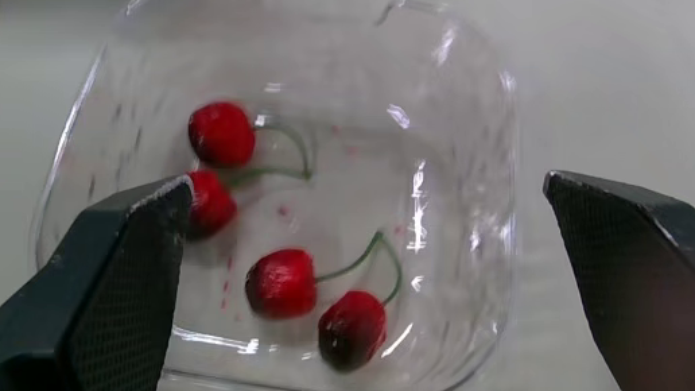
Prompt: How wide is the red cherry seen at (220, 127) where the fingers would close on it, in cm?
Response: 2.9 cm

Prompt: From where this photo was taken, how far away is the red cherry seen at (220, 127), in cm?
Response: 23.9 cm

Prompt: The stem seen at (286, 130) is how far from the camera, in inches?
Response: 10.4 in

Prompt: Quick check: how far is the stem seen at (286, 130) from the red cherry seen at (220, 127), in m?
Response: 0.038 m

